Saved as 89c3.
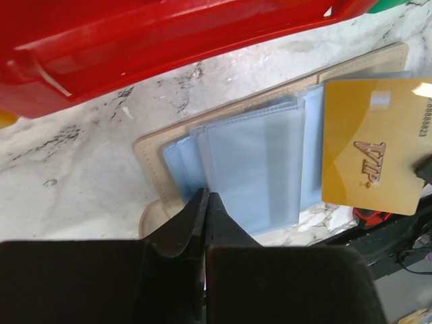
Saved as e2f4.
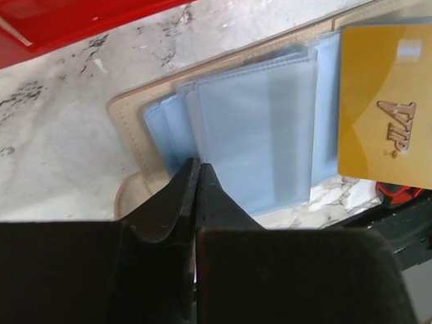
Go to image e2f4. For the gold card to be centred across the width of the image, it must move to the left.
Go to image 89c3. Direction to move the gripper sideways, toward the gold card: right.
